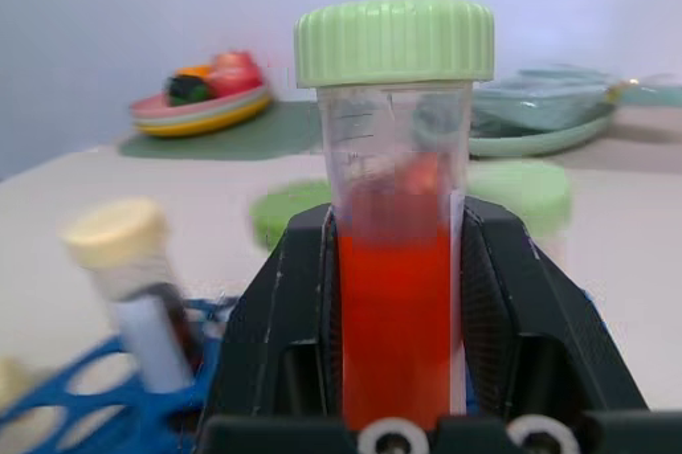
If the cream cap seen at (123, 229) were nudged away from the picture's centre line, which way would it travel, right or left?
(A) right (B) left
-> B
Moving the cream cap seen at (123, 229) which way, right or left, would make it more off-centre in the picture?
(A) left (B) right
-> A
